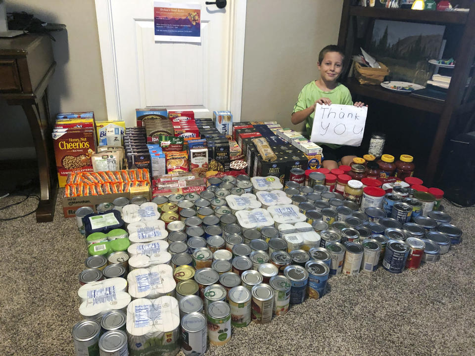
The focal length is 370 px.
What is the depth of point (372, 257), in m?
1.59
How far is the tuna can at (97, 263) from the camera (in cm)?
137.0
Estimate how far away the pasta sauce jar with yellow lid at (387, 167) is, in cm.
219.1
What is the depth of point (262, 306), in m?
1.30
